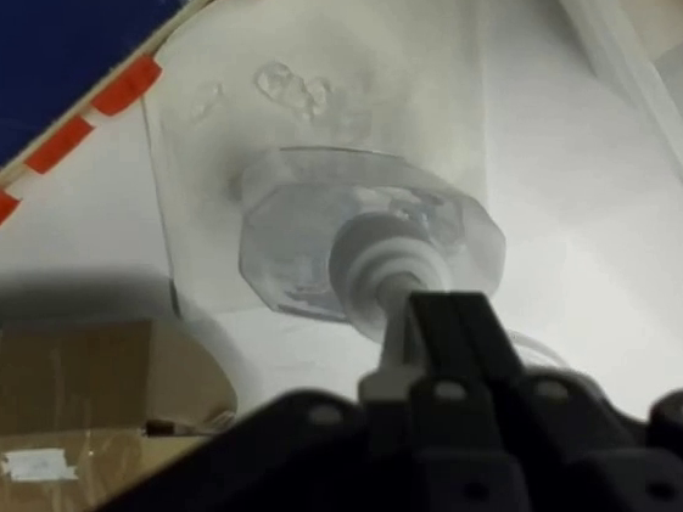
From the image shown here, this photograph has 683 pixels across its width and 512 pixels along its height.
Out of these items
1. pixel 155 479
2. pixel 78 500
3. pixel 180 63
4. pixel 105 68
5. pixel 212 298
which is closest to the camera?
pixel 155 479

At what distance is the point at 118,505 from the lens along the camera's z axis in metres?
0.101

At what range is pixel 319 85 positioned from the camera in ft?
1.086

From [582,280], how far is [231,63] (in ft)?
0.531

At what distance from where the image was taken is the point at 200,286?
348 millimetres

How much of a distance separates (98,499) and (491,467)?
23.2 centimetres

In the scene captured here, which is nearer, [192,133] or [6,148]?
[6,148]

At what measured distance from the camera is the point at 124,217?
13.28 inches

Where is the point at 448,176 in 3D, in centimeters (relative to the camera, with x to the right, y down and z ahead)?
(4.1, -3.0, 34.7)

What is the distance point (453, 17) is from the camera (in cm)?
32.8

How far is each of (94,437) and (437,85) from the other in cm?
17.6

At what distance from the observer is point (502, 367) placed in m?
0.140

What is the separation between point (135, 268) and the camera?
0.343 m

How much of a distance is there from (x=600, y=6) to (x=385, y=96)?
0.396ft

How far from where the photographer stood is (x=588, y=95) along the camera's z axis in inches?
13.41

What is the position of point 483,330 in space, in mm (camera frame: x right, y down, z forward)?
(24, 13, 153)

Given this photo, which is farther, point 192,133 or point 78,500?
point 192,133
